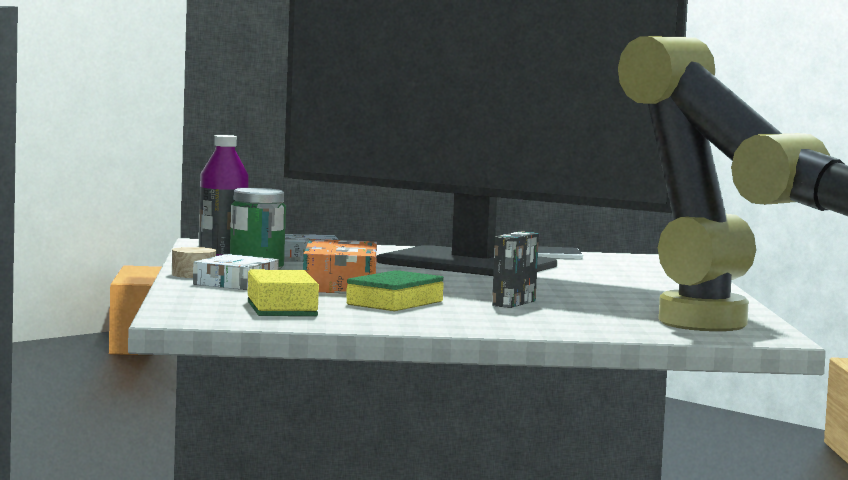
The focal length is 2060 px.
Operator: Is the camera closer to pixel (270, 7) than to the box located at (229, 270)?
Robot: no
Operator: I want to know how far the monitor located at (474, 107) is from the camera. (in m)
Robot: 2.86 m
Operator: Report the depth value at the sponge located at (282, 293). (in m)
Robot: 2.38 m
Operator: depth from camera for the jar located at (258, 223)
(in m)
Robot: 2.72 m
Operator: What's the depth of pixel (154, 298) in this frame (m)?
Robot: 2.47 m
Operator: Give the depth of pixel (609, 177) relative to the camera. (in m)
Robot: 2.78 m
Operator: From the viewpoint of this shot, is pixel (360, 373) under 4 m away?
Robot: yes
